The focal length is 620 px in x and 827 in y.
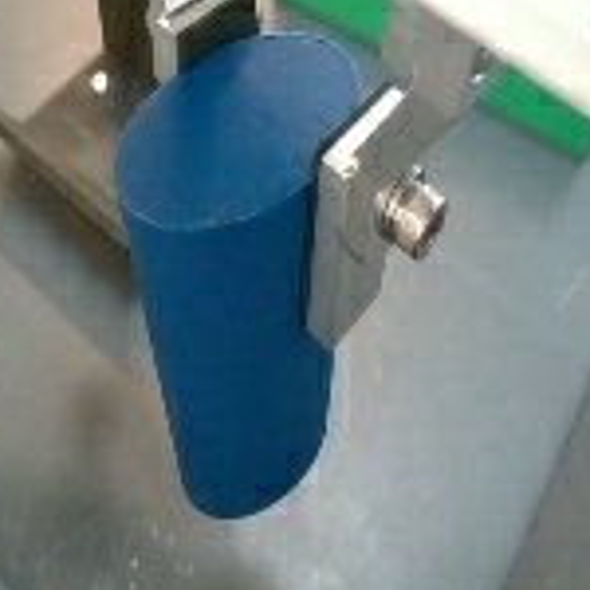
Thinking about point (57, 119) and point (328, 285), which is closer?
point (328, 285)

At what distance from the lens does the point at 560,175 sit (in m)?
0.398

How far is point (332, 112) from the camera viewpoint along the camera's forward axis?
0.126m

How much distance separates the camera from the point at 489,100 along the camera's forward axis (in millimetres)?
421

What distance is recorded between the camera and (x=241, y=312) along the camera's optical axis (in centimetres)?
12.7

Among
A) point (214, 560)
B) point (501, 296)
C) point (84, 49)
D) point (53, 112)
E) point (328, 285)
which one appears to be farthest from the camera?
point (84, 49)

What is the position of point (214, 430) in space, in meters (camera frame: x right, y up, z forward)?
(-0.020, -0.025, 0.151)

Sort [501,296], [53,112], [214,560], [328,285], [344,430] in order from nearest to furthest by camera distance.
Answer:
[328,285], [214,560], [344,430], [501,296], [53,112]

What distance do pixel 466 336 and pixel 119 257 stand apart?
19.0 cm

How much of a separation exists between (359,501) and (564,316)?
14.6 cm

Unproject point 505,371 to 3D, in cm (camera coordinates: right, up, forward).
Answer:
(10.8, -3.0, 32.6)

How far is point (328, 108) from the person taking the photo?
12.7cm

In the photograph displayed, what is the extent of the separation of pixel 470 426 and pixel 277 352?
0.195 metres

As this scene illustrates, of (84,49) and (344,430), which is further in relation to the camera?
(84,49)

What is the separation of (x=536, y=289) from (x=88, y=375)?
0.246 m

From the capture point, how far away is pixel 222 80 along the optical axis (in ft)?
0.452

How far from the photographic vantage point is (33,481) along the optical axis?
27.1cm

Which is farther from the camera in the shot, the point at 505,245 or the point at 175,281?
the point at 505,245

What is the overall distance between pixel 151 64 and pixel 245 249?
11.58 inches

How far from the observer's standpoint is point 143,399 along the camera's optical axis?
29.6 centimetres

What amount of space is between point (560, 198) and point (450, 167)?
6.7 cm

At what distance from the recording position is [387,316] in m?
0.335

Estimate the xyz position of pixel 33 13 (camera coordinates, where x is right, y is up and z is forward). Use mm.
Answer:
(-184, 148, 427)
